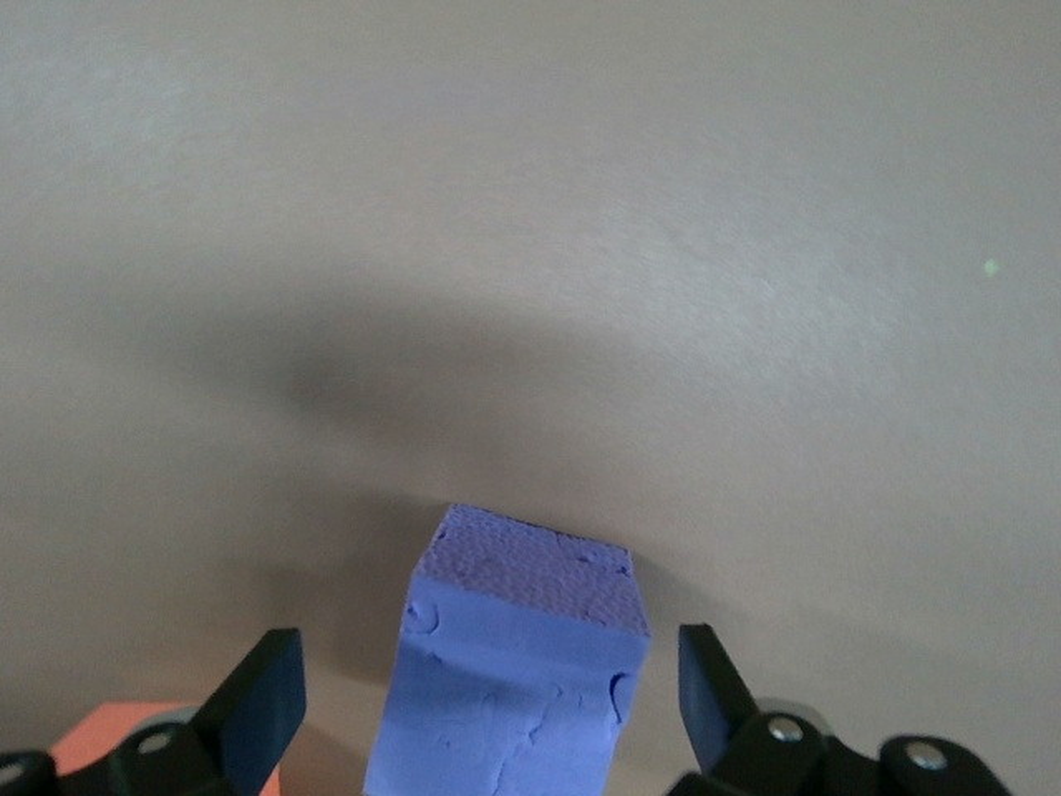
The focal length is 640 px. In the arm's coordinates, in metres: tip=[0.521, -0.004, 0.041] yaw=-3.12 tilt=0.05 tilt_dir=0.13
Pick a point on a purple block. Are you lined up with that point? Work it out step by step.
Purple block: pixel (524, 629)
Going straight down, the gripper lands at: (492, 634)
Offset right in the picture ≈ 0.009 m
Offset up in the picture ≈ 0.008 m
Picture right, in the arm's axes = (cos(yaw), sin(yaw)) = (cos(-3.12), sin(-3.12)) = (-1.000, -0.022)
Picture up, in the arm's axes = (-sin(yaw), cos(yaw)) = (0.022, -1.000)
Move = offset right * picture right + offset up * picture up = 0.009 * (-1.000, -0.022) + 0.008 * (0.022, -1.000) = (-0.009, -0.008) m
Goal = tip + move = (0.521, -0.004) + (-0.009, -0.008) = (0.512, -0.012) m
Length of the move = sqrt((-0.009)^2 + (-0.008)^2) = 0.012 m
Lined up (within 0.02 m)? 0.012 < 0.02, so yes
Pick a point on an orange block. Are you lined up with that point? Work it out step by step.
Orange block: pixel (101, 730)
Going straight down, the gripper lands at: (492, 634)
Offset right in the picture ≈ -0.132 m
Offset up in the picture ≈ -0.051 m
Picture right, in the arm's axes = (cos(yaw), sin(yaw)) = (cos(-3.12), sin(-3.12)) = (-1.000, -0.022)
Picture up, in the arm's axes = (-sin(yaw), cos(yaw)) = (0.022, -1.000)
Move = offset right * picture right + offset up * picture up = -0.132 * (-1.000, -0.022) + (-0.051) * (0.022, -1.000) = (0.131, 0.054) m
Goal = tip + move = (0.521, -0.004) + (0.131, 0.054) = (0.652, 0.050) m
Length of the move = sqrt(0.131^2 + 0.054^2) = 0.142 m
Lined up (within 0.02 m)? 0.142 >= 0.02, so no
